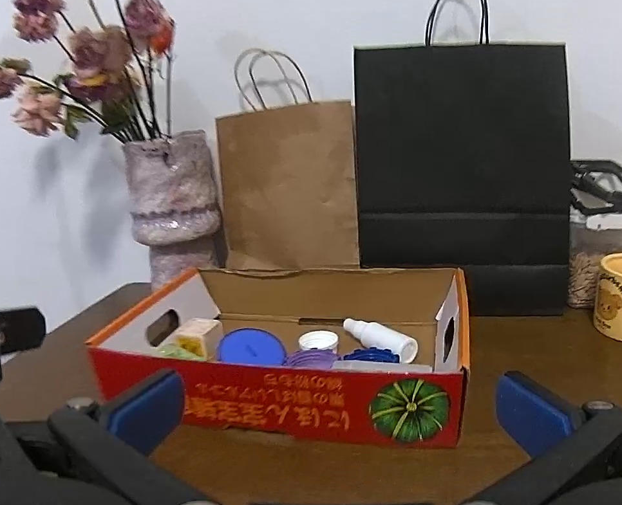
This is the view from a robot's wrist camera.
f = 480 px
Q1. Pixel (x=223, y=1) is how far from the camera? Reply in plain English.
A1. Pixel (x=223, y=1) appears at a camera distance of 649 mm.

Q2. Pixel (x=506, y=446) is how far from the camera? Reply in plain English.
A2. Pixel (x=506, y=446) appears at a camera distance of 322 mm.

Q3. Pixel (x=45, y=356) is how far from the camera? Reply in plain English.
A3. Pixel (x=45, y=356) appears at a camera distance of 536 mm.

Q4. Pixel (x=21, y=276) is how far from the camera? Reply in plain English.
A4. Pixel (x=21, y=276) appears at a camera distance of 939 mm.

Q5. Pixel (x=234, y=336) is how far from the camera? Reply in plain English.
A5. Pixel (x=234, y=336) appears at a camera distance of 471 mm.

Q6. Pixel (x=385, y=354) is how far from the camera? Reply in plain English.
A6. Pixel (x=385, y=354) appears at a camera distance of 443 mm.

